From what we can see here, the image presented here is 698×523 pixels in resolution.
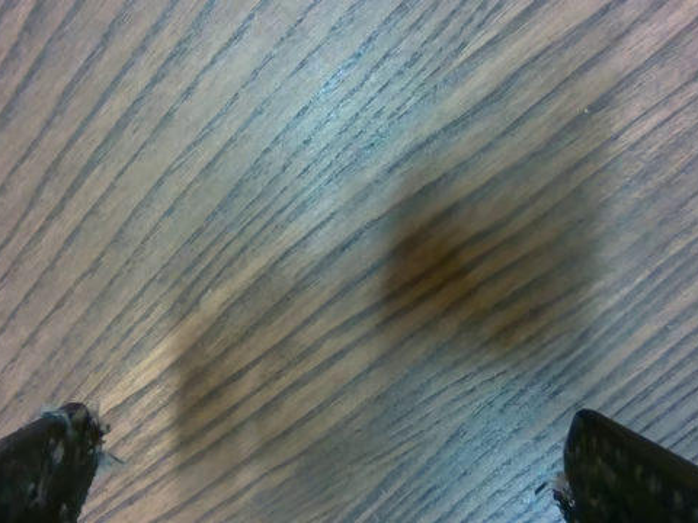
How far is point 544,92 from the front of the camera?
0.116 m

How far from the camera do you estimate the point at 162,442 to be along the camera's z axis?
14.3 centimetres

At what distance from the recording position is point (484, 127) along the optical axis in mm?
119

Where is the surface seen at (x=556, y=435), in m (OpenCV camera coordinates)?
(0.056, 0.047, 0.128)

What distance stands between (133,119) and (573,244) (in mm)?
123

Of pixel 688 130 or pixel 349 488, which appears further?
pixel 349 488

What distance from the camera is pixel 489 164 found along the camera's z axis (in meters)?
0.120

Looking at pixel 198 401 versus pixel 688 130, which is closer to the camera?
pixel 688 130

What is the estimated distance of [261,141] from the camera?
4.96 inches

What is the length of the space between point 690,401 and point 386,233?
0.293 ft

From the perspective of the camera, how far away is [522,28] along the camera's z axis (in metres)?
0.114

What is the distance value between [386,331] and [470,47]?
76 millimetres

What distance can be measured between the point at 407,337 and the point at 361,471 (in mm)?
42

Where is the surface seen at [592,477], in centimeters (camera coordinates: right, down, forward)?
(4.5, 4.0, 8.8)

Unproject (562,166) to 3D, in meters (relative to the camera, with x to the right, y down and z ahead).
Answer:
(0.053, -0.024, 0.118)

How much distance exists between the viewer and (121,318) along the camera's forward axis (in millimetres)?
138

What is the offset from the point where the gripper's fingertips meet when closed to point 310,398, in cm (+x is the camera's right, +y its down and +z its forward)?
(-0.9, 0.5, 4.0)

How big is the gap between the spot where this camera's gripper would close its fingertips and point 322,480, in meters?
0.053

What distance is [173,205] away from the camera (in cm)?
13.1

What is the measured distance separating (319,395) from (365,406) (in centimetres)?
1.3

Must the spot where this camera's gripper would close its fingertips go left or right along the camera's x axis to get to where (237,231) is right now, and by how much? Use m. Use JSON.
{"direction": "left", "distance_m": 0.029}

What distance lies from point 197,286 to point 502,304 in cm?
8.4

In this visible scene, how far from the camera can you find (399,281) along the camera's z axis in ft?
0.416

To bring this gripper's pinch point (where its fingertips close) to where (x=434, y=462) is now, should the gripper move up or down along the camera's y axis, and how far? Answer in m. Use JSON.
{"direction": "down", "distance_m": 0.022}
